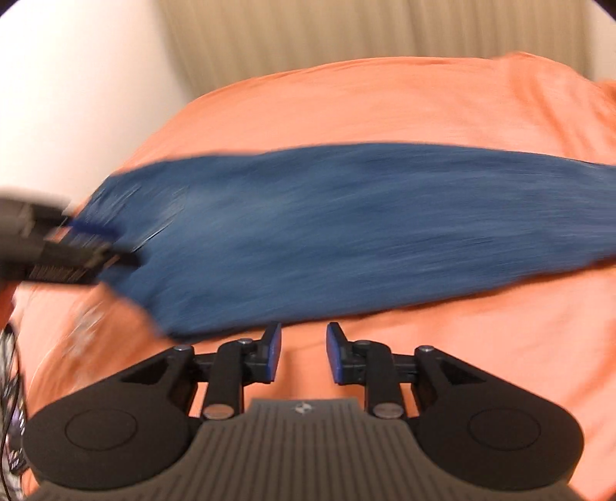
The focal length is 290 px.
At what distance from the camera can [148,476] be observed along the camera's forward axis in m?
0.03

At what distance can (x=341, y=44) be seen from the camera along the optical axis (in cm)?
114.4

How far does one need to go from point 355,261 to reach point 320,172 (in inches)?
5.07

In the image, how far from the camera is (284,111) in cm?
47.0

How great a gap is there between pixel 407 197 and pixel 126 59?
169.3cm

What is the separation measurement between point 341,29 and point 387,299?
149.8 centimetres

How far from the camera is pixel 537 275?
15.9cm

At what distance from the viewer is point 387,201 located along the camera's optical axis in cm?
23.1

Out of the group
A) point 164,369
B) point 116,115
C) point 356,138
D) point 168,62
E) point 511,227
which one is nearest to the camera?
point 164,369

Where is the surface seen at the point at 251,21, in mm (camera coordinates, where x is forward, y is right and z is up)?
(1112, -316, 1290)

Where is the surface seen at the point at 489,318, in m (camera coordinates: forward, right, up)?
(0.151, 0.112, -0.036)

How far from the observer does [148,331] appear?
0.20 meters

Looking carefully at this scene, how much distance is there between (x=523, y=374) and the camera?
0.12 metres

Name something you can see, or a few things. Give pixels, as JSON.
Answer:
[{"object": "white wall", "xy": [77, 96]}]

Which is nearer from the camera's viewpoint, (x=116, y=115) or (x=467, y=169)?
(x=467, y=169)

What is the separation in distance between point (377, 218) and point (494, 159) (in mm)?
161

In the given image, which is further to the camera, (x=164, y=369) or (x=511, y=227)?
(x=511, y=227)

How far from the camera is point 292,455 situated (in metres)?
0.04
